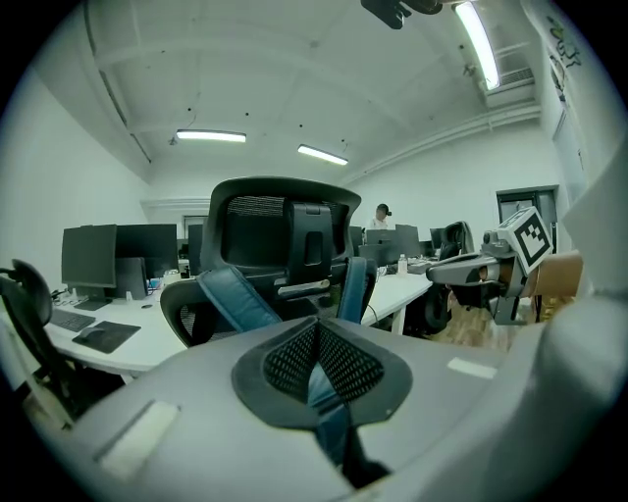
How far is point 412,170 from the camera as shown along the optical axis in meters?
2.40

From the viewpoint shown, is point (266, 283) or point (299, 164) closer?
point (266, 283)

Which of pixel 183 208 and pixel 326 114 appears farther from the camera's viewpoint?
pixel 183 208

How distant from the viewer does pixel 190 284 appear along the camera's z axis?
0.19m

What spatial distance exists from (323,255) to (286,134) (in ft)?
10.76

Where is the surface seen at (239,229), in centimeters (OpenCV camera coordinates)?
(-12.5, -3.1, 22.8)

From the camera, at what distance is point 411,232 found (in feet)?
4.53

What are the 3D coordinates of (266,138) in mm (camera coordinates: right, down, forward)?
(-999, -2242, 2520)

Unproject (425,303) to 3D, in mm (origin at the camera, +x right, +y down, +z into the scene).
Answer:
(778, 390, 874)

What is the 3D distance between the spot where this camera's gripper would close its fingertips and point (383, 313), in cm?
58.2

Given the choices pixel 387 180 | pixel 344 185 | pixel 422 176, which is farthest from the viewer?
pixel 344 185

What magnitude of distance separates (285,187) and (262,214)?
58mm

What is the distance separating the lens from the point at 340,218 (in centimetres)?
31.1

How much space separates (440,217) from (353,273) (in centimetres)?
283.2

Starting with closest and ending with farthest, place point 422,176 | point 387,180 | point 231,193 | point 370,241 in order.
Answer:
point 231,193 < point 370,241 < point 422,176 < point 387,180

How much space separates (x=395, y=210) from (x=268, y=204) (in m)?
3.24

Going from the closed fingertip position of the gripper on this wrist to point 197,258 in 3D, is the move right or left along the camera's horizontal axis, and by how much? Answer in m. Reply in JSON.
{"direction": "left", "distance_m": 0.795}

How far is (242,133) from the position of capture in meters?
1.84

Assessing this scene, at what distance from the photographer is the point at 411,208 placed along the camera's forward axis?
2545 mm

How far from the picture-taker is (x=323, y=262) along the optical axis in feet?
0.75

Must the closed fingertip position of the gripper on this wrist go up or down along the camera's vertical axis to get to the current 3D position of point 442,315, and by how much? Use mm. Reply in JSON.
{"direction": "down", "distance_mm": 434}

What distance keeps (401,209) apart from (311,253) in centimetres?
317.4

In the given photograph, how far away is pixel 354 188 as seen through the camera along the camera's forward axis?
12.280ft

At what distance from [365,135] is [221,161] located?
10.589 feet

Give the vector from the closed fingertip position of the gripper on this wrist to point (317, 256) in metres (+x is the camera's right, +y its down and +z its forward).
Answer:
(-0.005, -0.042, 0.117)

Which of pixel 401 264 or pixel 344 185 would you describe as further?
pixel 344 185
